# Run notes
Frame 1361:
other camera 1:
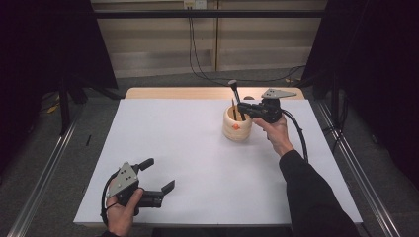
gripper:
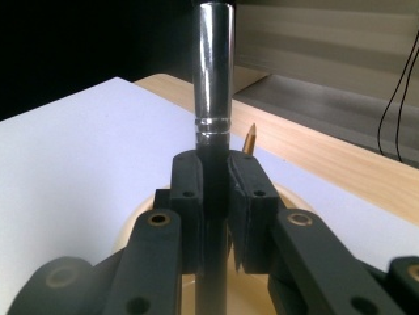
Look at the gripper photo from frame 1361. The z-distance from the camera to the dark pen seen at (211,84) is 8.3 cm.
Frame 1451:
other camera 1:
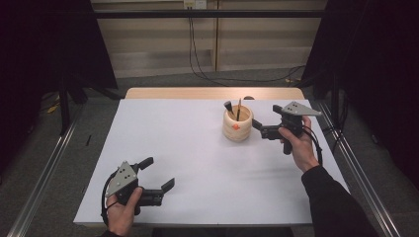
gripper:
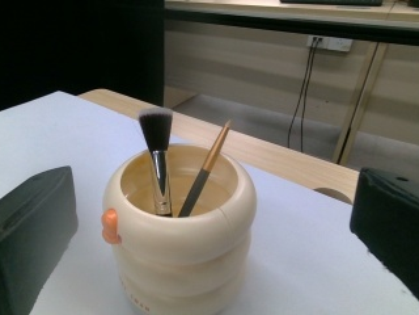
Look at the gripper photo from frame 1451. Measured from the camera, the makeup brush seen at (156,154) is 20.0 cm away.
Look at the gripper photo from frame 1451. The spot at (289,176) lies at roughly 38.8 cm from the camera.
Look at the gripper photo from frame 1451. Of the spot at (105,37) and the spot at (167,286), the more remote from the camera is the spot at (105,37).
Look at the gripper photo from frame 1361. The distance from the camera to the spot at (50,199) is 28.5 cm.
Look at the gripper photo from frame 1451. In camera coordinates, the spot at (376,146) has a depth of 136.3 cm.
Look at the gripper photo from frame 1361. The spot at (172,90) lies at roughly 52.9 cm from the camera.
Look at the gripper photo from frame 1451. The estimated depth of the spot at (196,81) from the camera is 166.0 cm.
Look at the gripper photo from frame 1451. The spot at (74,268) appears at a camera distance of 23.4 cm.
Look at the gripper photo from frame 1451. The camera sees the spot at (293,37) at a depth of 128.2 cm.
